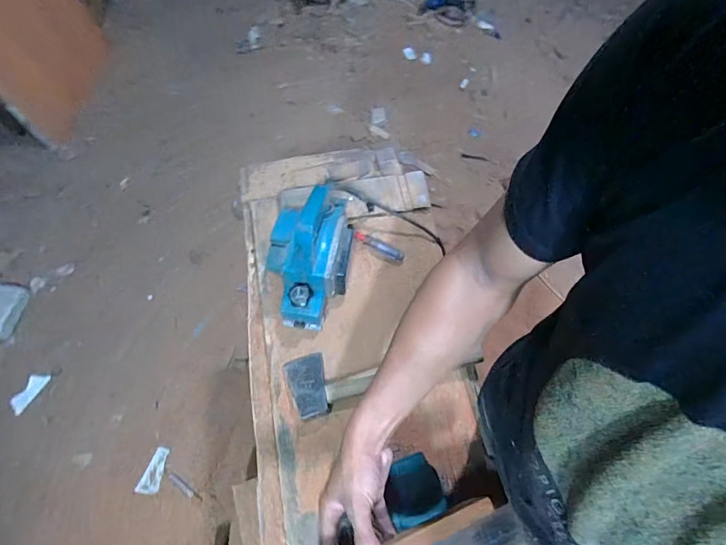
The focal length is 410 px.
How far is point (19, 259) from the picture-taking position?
72.31 inches

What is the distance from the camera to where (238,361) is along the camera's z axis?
163.1 centimetres

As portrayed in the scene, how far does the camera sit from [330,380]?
741mm

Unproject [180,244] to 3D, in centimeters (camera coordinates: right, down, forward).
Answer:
(-81.0, -12.6, 186.9)

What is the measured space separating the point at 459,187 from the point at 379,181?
105.0 cm

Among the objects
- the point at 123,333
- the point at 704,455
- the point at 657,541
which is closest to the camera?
the point at 704,455

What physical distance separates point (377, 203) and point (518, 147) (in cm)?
146.1

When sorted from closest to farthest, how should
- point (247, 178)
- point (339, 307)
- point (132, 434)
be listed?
point (339, 307), point (247, 178), point (132, 434)

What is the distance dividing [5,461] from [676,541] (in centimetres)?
194.7

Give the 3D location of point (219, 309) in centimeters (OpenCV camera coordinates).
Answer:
(-62.0, 16.1, 182.2)

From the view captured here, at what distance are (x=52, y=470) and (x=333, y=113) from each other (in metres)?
1.89

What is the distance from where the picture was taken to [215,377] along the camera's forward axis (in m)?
1.60

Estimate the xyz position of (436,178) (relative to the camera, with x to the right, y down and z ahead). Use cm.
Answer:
(33.9, -43.5, 188.1)

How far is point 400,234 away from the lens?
864 millimetres

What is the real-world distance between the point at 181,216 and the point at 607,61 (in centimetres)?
195.0

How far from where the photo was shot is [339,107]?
7.038 feet

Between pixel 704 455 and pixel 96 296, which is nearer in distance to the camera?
pixel 704 455

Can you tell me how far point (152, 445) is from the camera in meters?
1.48

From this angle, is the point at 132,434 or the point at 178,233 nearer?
the point at 132,434

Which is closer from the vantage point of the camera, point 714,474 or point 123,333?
point 714,474

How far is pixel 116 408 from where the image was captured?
164.9 centimetres

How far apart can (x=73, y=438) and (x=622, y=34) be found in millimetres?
1946

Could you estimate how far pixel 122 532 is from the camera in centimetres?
141.7
